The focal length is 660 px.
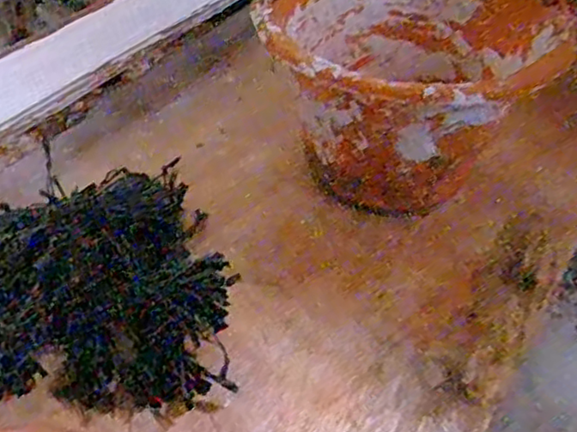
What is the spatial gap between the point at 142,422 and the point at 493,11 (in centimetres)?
44.2

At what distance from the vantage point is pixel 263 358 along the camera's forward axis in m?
0.48

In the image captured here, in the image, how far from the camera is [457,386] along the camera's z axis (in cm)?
47.5

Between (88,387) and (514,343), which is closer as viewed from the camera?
(88,387)

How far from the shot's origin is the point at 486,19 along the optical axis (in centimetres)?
58.6

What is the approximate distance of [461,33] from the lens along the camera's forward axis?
2.014 ft

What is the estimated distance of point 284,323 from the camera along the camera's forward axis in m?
0.50

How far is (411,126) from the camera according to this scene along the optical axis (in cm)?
49.5

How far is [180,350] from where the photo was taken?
0.44 m

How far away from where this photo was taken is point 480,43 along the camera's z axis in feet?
1.97

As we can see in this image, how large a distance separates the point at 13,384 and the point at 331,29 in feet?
1.37

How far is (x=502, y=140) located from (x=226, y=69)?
32.4cm

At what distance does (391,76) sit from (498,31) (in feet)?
0.42

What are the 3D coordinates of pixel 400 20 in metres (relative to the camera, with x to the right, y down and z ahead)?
(0.111, -0.194, 0.650)

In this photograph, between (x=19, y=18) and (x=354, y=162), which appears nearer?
(x=354, y=162)

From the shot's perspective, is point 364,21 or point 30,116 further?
point 364,21

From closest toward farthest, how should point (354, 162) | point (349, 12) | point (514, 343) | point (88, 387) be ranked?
point (88, 387) → point (514, 343) → point (354, 162) → point (349, 12)

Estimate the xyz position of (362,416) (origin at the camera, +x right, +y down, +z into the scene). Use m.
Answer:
(0.049, 0.134, 0.447)

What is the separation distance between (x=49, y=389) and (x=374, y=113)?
0.30m

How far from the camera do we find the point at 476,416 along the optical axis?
46.0cm

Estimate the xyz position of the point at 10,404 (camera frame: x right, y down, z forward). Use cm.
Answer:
(-18.4, 12.5, 43.0)

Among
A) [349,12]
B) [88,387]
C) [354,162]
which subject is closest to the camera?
[88,387]

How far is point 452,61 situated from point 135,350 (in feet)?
1.32
